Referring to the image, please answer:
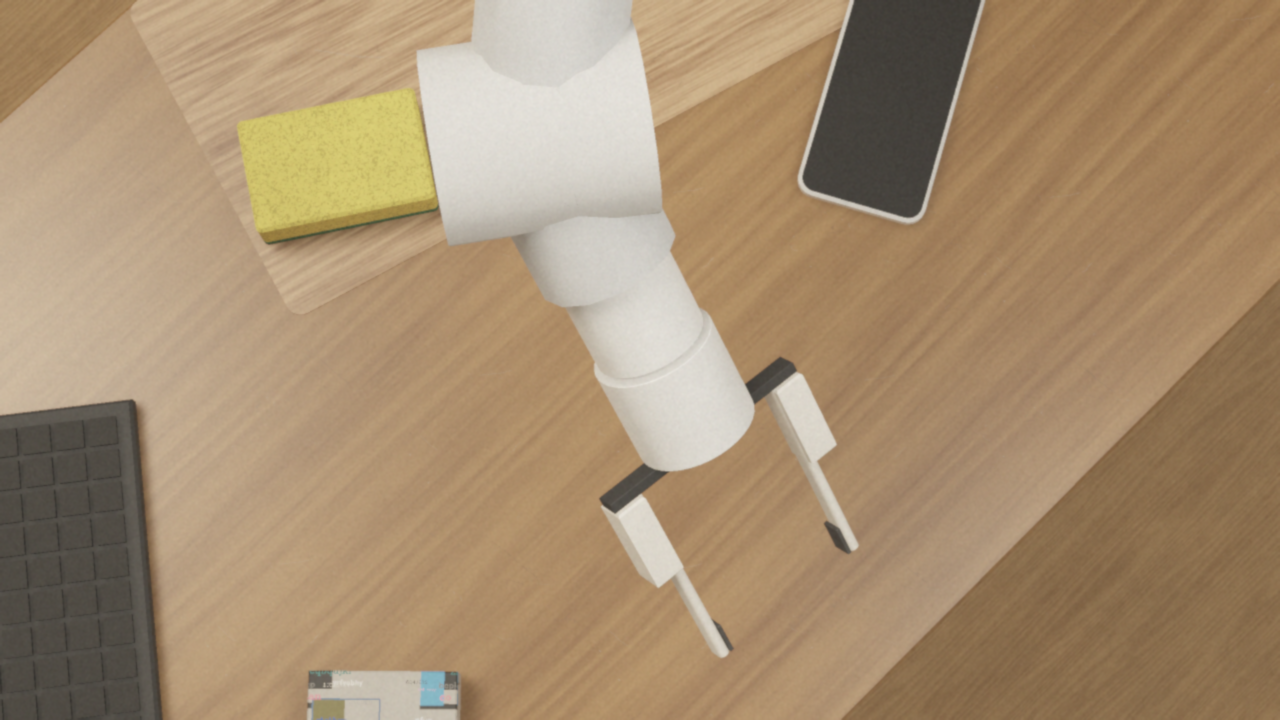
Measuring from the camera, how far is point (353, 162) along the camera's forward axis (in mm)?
1311

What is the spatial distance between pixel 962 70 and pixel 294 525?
0.475 metres

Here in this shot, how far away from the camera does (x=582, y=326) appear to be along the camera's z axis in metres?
1.010

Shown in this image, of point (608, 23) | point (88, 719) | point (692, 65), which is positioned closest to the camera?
point (608, 23)

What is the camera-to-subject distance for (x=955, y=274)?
52.57 inches

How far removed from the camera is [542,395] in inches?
51.97

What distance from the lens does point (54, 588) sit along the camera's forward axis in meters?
1.283

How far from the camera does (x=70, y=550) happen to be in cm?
128.7

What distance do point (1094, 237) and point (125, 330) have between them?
0.571m

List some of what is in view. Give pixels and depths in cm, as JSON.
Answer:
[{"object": "sponge", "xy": [337, 166], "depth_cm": 131.1}]

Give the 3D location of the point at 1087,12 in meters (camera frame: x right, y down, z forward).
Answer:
(0.269, -0.209, 1.367)

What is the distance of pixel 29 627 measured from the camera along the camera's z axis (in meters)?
1.275

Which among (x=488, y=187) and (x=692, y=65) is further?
(x=692, y=65)

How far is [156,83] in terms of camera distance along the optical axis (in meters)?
1.355

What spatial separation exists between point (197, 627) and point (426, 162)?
296 mm

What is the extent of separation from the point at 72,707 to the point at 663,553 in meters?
0.402

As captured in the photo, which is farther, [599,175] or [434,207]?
[434,207]

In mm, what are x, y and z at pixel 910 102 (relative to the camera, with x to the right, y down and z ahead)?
(160, -153, 1345)
